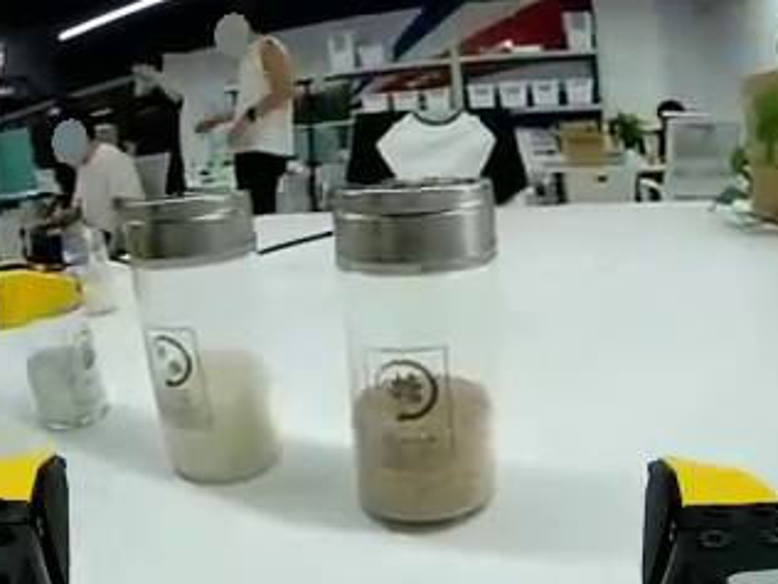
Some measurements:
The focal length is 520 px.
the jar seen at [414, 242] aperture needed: 5 cm
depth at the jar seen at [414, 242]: 15 cm
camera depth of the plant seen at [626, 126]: 281 cm
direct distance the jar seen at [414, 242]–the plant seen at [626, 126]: 318 cm
